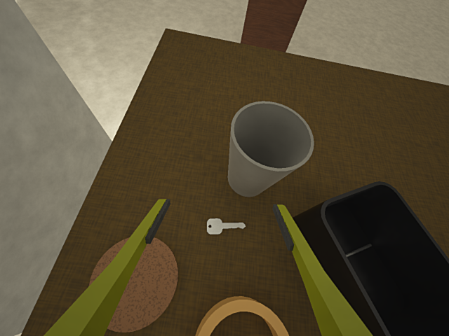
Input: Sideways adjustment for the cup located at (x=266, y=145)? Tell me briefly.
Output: For the cup located at (x=266, y=145): 0.055m right.
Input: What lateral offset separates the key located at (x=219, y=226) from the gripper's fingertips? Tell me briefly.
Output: 0.005m left, more or less.
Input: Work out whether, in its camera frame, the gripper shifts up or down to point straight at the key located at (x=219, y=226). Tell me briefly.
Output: The gripper should go down.
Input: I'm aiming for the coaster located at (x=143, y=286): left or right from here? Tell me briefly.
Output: left
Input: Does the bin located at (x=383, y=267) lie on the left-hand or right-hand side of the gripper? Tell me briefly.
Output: Easy: right.
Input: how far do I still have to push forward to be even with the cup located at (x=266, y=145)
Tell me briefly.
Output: 0.136m ahead.
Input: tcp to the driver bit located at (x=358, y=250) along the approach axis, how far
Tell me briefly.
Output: 0.084m.
